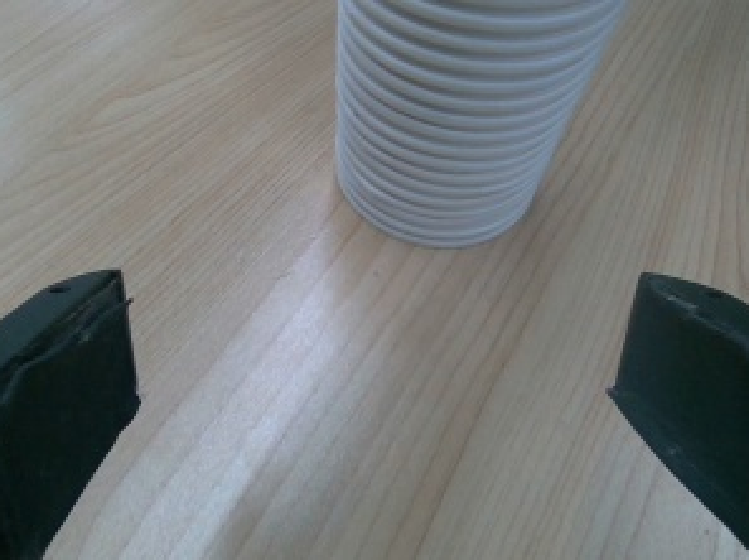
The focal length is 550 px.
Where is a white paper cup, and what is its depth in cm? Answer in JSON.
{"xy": [462, 71], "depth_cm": 12.9}
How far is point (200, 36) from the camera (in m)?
0.24
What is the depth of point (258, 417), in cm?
15.5
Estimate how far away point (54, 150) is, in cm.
20.3
